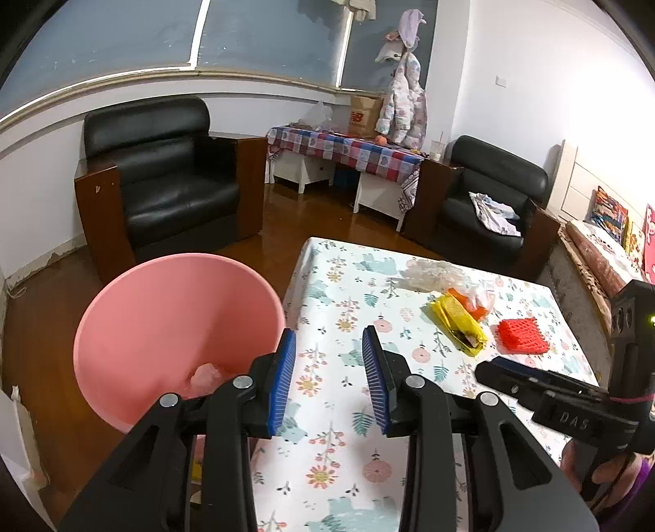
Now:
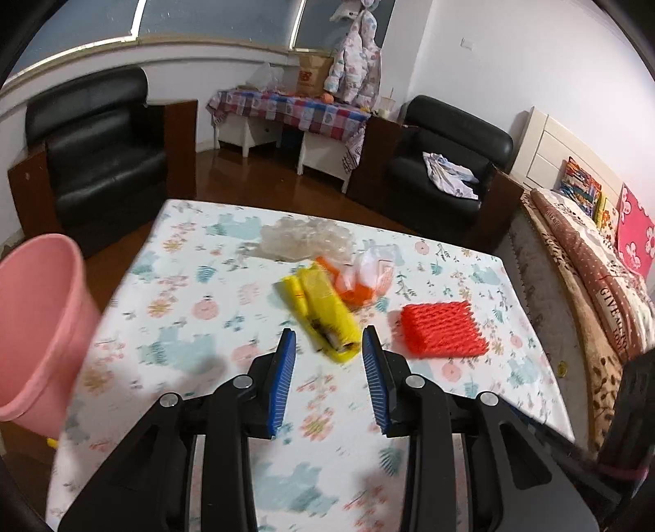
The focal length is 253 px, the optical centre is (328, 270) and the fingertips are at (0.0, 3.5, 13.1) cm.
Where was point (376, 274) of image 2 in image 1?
[487, 299]
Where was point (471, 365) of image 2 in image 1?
[540, 359]
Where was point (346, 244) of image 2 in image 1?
[462, 280]
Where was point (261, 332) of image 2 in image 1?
[424, 340]
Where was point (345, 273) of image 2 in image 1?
[472, 299]
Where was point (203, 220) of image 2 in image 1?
[350, 257]
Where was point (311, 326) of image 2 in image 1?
[453, 334]
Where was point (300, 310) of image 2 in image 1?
[445, 324]
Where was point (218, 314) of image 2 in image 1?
[392, 328]
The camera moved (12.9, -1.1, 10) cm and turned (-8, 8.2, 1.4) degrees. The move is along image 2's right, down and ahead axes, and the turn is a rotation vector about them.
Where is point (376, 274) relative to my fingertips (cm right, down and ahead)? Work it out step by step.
Same point in image 1: (487, 299)
Lens distortion: too large to triangulate
Depth ≈ 22.5 cm
Right of the camera = (x - centre x) × depth / focal length = (376 - 328) × 22.5 / 253 = 4.3 cm
Down from the camera = (y - centre y) × depth / focal length = (274 - 270) × 22.5 / 253 = 0.4 cm
From the fingertips = (right, down, depth) - fingertips = (4.3, 0.4, 22.5) - (0.0, 3.5, 13.1) = (4.3, -3.1, 9.4) cm
Would the fingertips close on that exact spot? no
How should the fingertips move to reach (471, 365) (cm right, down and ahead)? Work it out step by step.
Same point in image 1: (540, 359)
Lens distortion: too large to triangulate
Depth ≈ 21.4 cm
Right of the camera ≈ 14.6 cm
Down from the camera ≈ 9.7 cm
From the fingertips = (right, down, depth) - fingertips = (14.6, 9.7, 21.4) - (0.0, 3.5, 13.1) = (14.6, 6.2, 8.3) cm
Would the fingertips close on that exact spot? no
